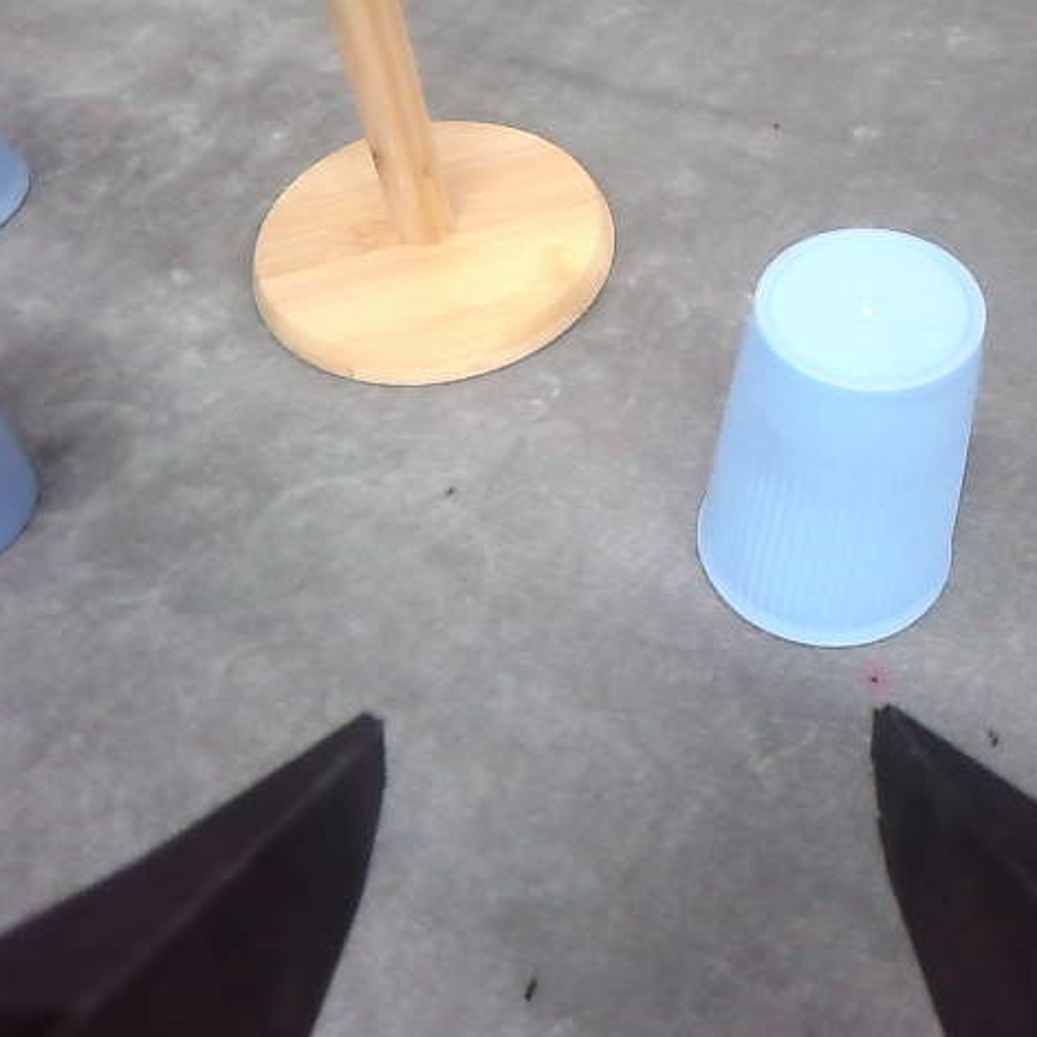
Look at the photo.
**Question:** Tell me the distance between the camera and the matte blue ribbed cup at (831, 507). [m] Answer in a sentence.
**Answer:** The camera is 0.267m from the matte blue ribbed cup at (831, 507).

**Question:** Jaw opening for the matte blue ribbed cup at (831, 507)? [m] Tell me briefly.
**Answer:** Somewhere near 0.065m.

**Question:** how long is the matte blue ribbed cup at (831, 507)
[m] Tell me briefly.
**Answer:** Best guess, 0.125m.

